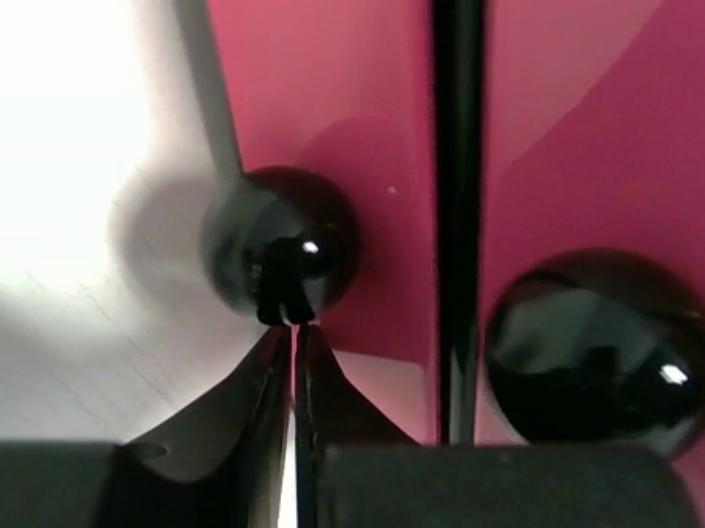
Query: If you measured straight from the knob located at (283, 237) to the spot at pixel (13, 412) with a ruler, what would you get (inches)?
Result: 2.7 inches
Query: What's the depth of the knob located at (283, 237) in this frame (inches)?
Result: 4.2 inches
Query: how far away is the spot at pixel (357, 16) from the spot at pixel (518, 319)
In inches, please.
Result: 1.9 inches
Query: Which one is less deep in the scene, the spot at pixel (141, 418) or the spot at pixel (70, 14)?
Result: The spot at pixel (70, 14)
